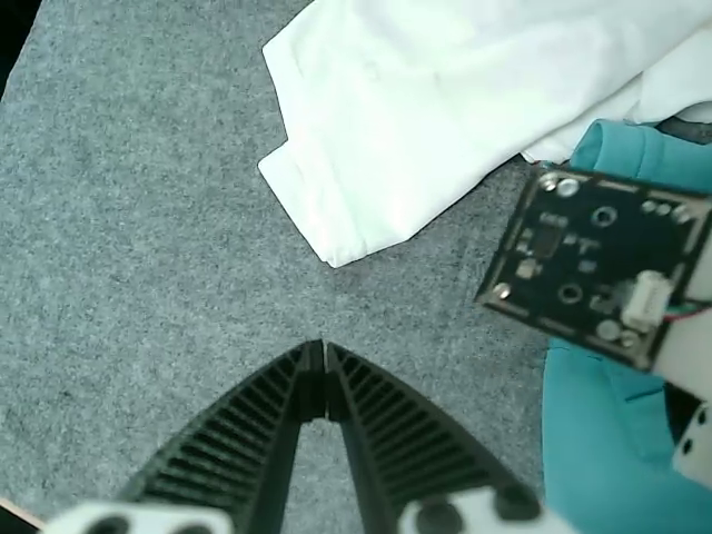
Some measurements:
What's the distance between the surface at column 87, row 238 and the white shirt at column 445, row 101? Roughly is fine.
Answer:
25 centimeters
please estimate depth for the white shirt at column 445, row 101
Roughly is fine.
Answer:
27 centimeters
Is the surface at column 475, row 319 further away from the camera than the surface at column 87, row 238? True or false?
Answer:
False
What depth does the camera see the surface at column 89, row 213 at? Roughly is fine.
Answer:
35 centimeters
The surface at column 210, row 401 is how far from the camera? Roughly is fine.
Answer:
30 centimeters
How far is the surface at column 210, row 401 located from the surface at column 485, row 161? Roughly is fine.
Answer:
21 centimeters
Distance of the surface at column 366, row 89 from the lens? Roughly is fine.
Answer:
29 centimeters
